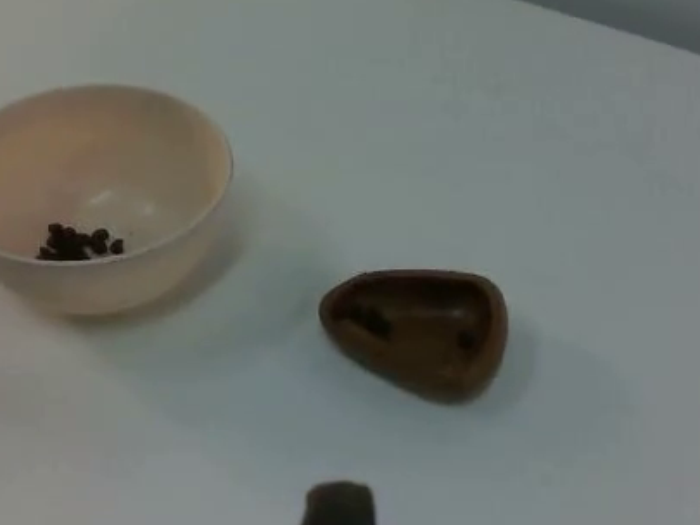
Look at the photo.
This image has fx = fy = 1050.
How far does the camera sit from the spot at pixel (674, 301)?

Approximately 57 centimetres.

How far does the camera sit from the spot at pixel (152, 159)?

Approximately 59 centimetres.

How far does the camera sit from the spot at pixel (286, 31)?

Approximately 76 centimetres.

How far does the camera sit from the spot at pixel (87, 285)?

Approximately 49 centimetres.

How far does the camera sit from the spot at pixel (453, 201)?

Approximately 63 centimetres.

How far does the camera sit from the spot at pixel (102, 328)?

Approximately 54 centimetres.

Say how far the spot at pixel (286, 31) is from the spot at pixel (152, 159).

About 21 centimetres, straight-line.

